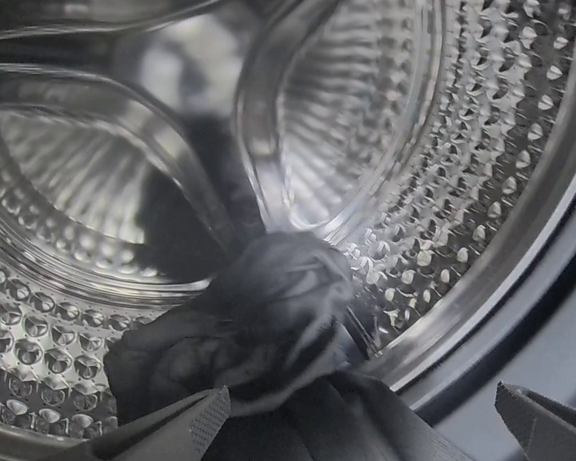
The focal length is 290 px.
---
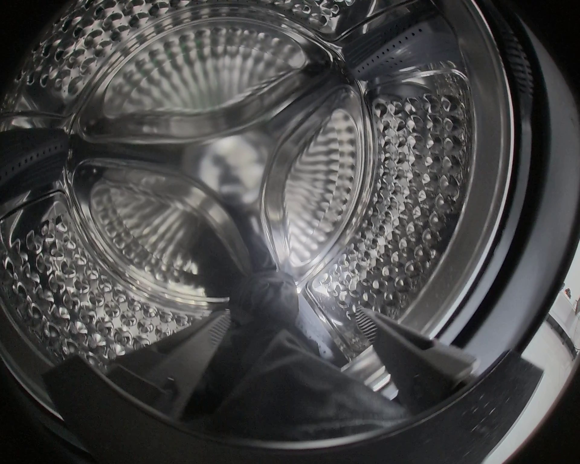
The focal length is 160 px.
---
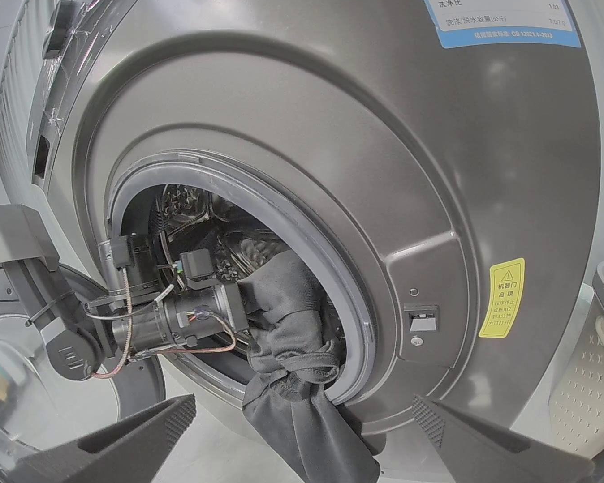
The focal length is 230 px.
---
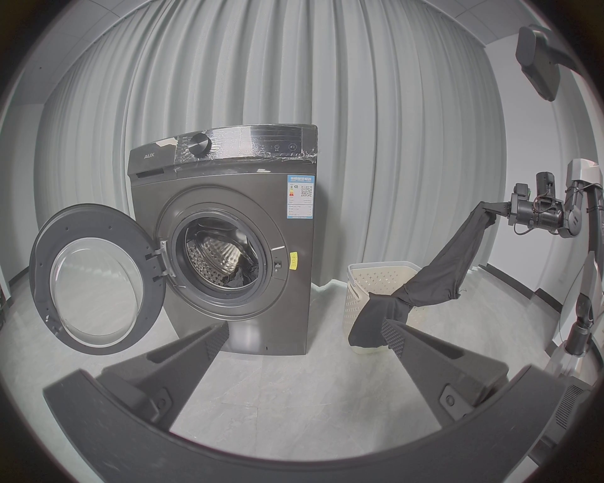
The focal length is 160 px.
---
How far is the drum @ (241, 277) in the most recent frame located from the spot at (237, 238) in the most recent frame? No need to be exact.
roughly 19cm
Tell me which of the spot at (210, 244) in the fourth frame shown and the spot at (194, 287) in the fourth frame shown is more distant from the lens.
the spot at (210, 244) in the fourth frame shown
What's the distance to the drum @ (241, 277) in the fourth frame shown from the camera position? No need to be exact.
roughly 66cm
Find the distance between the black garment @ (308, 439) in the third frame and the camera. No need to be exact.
roughly 21cm
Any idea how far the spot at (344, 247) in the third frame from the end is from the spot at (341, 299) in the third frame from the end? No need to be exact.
roughly 10cm
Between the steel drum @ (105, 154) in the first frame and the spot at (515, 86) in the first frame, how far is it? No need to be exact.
roughly 36cm
